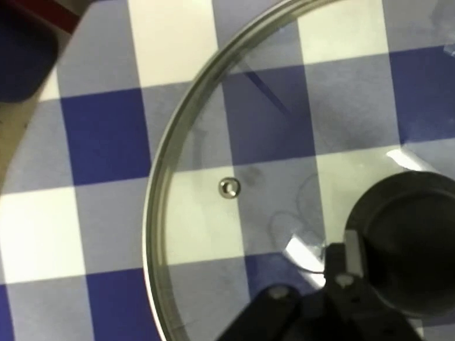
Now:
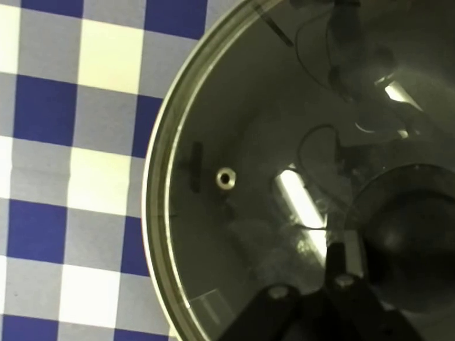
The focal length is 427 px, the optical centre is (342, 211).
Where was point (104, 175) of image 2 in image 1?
out of view
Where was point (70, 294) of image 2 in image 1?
out of view
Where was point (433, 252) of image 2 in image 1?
moved
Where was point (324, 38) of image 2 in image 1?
out of view
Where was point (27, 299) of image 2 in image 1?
out of view
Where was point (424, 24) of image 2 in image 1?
out of view
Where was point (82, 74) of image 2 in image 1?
out of view
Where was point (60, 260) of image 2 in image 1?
out of view
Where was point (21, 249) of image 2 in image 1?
out of view
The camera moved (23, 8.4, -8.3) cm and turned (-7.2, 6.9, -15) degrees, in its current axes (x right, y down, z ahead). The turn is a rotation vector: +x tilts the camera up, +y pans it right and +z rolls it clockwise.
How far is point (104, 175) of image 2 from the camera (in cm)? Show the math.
Match in image 1: out of view, so can't triangulate
Depth ≈ 30.5 cm
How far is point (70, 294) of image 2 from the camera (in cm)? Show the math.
Match in image 1: out of view, so can't triangulate
Depth ≈ 31.8 cm
